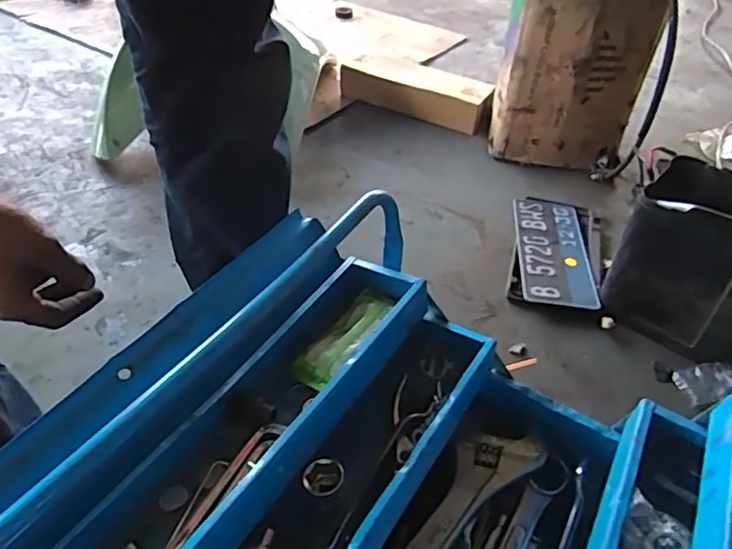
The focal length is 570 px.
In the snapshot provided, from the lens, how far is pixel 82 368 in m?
0.775

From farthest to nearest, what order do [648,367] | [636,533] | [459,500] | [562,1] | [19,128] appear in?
[19,128] > [562,1] > [648,367] > [459,500] > [636,533]

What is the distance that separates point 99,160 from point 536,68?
845 mm

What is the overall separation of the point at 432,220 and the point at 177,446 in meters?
0.638

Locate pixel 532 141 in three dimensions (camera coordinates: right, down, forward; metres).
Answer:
(0.331, -0.263, 1.131)

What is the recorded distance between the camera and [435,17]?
1847mm

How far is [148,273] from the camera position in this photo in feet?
2.972

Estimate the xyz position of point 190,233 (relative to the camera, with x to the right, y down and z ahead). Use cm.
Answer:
(-19.2, -4.5, 63.3)

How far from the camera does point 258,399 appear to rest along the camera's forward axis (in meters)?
0.542

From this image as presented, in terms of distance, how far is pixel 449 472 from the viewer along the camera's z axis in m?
0.596

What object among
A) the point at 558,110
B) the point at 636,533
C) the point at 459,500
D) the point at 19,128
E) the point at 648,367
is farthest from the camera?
the point at 19,128

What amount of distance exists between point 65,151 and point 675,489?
3.821ft

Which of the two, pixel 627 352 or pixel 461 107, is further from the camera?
pixel 461 107

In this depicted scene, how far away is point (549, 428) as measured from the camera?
616 mm

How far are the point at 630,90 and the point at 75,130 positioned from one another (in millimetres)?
1139

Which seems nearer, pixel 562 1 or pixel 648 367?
pixel 648 367

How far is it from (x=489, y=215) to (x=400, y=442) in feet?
1.878

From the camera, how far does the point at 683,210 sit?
0.698 metres

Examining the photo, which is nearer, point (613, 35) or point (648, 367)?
point (648, 367)

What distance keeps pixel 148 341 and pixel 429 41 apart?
1.380m

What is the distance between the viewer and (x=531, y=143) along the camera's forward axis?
1.136 m

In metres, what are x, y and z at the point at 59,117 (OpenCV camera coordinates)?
(-0.670, -0.343, 1.263)

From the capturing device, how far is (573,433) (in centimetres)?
60.4
